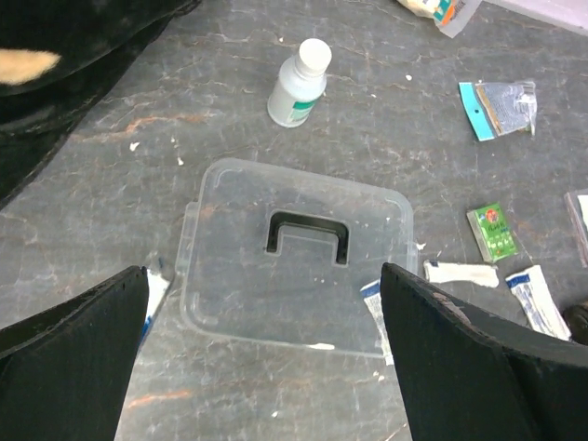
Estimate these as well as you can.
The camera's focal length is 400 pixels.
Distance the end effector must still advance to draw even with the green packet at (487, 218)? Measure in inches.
7.8 in
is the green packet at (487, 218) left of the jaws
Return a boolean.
false
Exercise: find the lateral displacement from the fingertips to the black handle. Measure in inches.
right: 0.7 in
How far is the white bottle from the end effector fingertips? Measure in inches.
10.4 in
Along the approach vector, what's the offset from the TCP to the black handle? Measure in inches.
6.6 in
